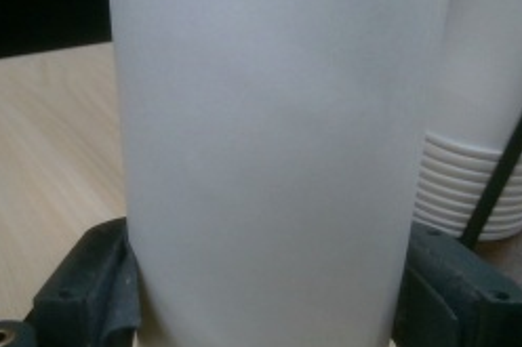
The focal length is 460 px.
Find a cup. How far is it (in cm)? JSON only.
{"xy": [268, 188], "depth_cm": 6.1}
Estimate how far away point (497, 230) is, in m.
0.20
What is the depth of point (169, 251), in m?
0.07
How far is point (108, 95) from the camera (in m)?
0.34
